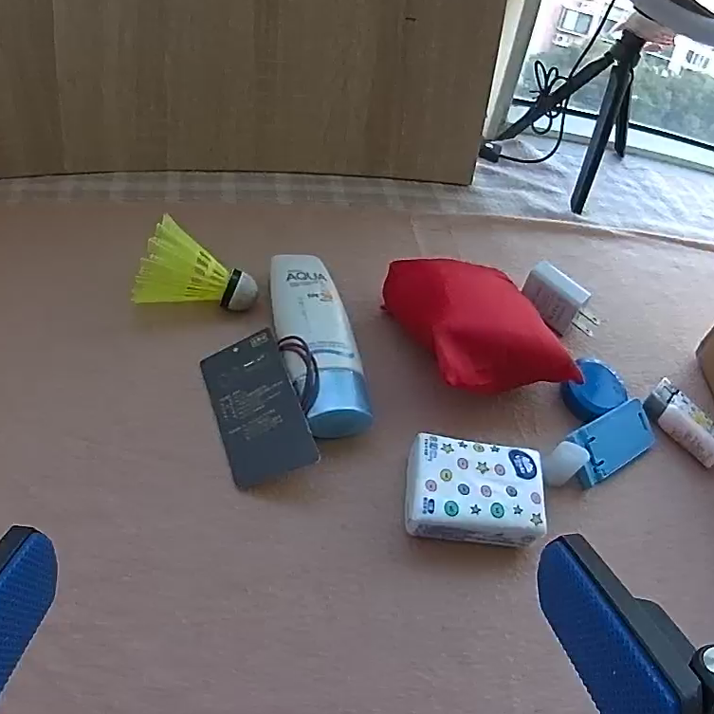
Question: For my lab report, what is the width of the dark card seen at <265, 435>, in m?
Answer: 0.050

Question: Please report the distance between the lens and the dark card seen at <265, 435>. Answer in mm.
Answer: 320

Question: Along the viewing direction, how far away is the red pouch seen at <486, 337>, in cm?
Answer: 32.9

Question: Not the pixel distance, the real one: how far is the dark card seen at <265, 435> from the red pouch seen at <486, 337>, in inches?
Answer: 5.5

